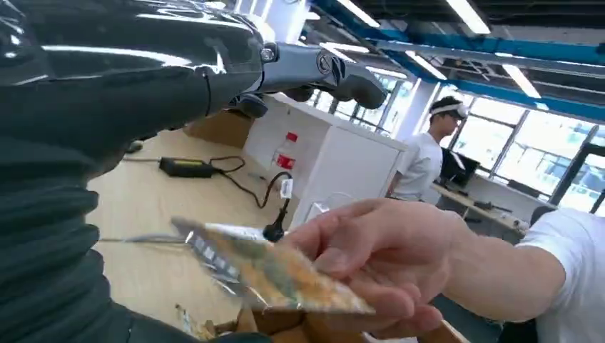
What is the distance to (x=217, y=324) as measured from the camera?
316 mm

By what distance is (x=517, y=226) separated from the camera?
2184 mm
